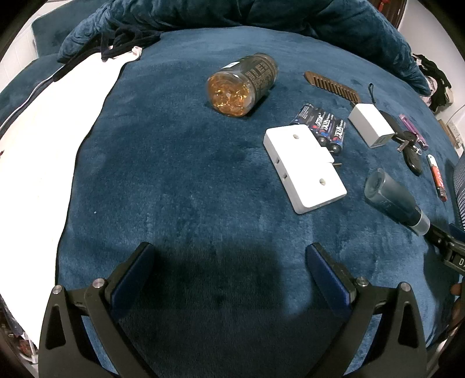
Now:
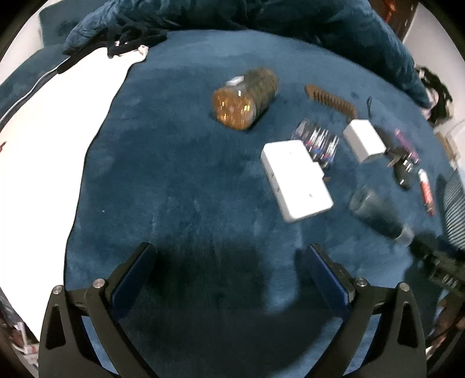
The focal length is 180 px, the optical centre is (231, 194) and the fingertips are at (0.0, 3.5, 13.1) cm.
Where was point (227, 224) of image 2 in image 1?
[228, 223]
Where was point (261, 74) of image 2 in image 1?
[258, 58]
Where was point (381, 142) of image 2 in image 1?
[388, 125]
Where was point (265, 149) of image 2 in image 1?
[268, 133]
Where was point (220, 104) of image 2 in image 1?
[216, 90]
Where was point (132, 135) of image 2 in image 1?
[126, 131]
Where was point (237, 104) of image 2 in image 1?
[234, 88]
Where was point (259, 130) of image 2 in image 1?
[259, 117]
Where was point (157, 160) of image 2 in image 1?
[151, 156]
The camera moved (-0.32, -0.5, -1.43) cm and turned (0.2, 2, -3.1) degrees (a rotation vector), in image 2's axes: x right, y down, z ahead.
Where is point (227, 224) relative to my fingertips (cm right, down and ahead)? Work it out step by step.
Match in image 1: (228, 223)
Lens distortion: small
Without the rotation = (228, 223) rotated by (-0.2, -2, 3.1) degrees = (220, 223)
Parallax in x = 220 - 227 = -7 px, too small to triangulate
Depth by eye ≈ 12.1 cm
Right of the camera = (x - centre x) · depth / focal length = (227 - 231) · 12.1 / 180 = -0.3 cm
Down from the camera = (y - centre y) · depth / focal length = (224 - 194) · 12.1 / 180 = 2.0 cm
From the fingertips = (right, down, depth) - fingertips = (-0.3, 2.0, 12.1) - (0.0, 3.5, 13.1) = (-0.3, -1.5, -1.0) cm
Would the fingertips close on that exact spot? maybe
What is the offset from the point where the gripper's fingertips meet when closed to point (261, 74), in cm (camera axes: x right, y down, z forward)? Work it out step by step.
Match in image 1: (258, 58)
Lens distortion: too large to triangulate
Depth by eye ≈ 15.4 cm
Right of the camera ≈ 3.1 cm
Down from the camera ≈ -12.3 cm
From the fingertips = (right, down, depth) - fingertips = (3.1, -12.3, 15.4) - (0.0, 3.5, 13.1) = (3.1, -15.8, 2.3) cm
Would the fingertips close on that exact spot? no
